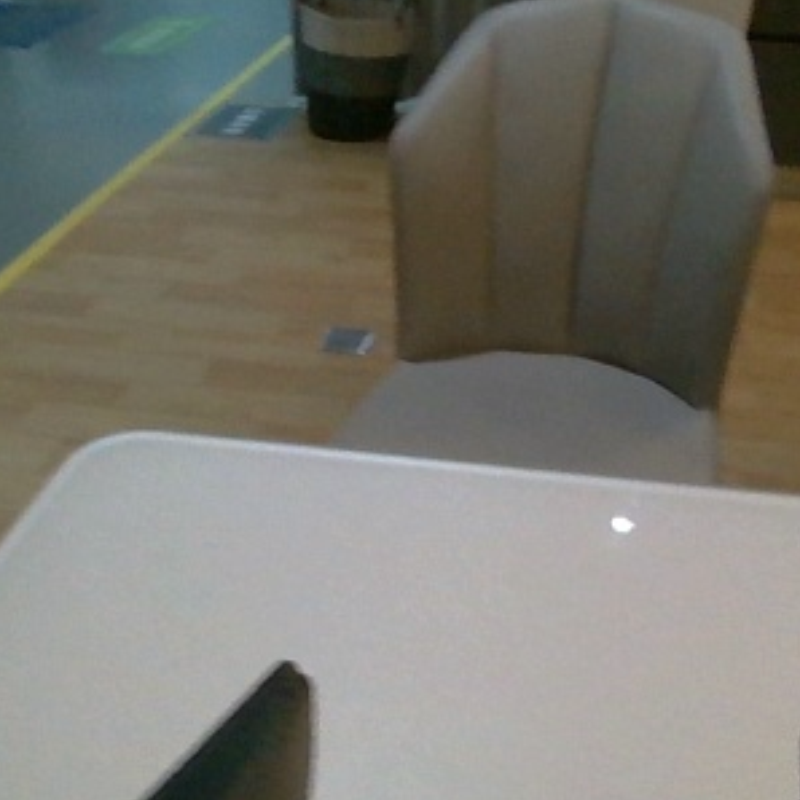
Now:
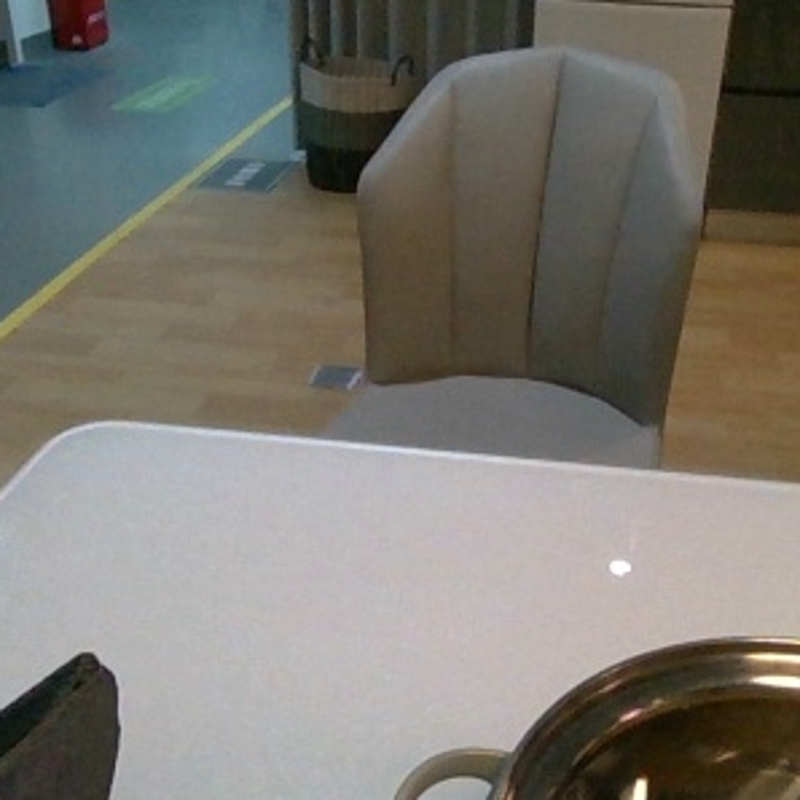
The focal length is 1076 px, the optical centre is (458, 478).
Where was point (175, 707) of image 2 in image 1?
hidden
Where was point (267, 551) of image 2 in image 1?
[336, 589]
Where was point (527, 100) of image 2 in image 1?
[576, 53]
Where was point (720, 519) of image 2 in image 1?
out of view
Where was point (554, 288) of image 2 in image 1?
[600, 257]
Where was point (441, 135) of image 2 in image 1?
[481, 89]
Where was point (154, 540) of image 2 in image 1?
[205, 576]
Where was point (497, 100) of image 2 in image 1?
[544, 51]
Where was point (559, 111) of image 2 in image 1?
[611, 64]
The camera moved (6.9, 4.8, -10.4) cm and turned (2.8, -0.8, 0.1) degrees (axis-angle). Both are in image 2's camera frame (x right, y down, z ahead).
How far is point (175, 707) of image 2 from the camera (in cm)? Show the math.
In image 1: hidden, so can't triangulate
Depth by eye ~ 61.9 cm
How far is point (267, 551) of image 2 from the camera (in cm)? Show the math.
In image 1: (336, 589)
Lens distortion: small
With the camera's turn undone = (336, 589) rotated by (-2.8, 0.8, -0.1) degrees = (351, 642)
Disparity in y = 642 - 551 = 91 px
Pixels from centre = 642 - 478 = 164 px
Depth = (focal length * move down - pixels from centre * move ahead) / disparity = (1076 * 4.8 - 164 * (-10.4)) / 91 = (5164.8 - (-1705.6)) / 91 = 6870.4 / 91 = 75.5 cm
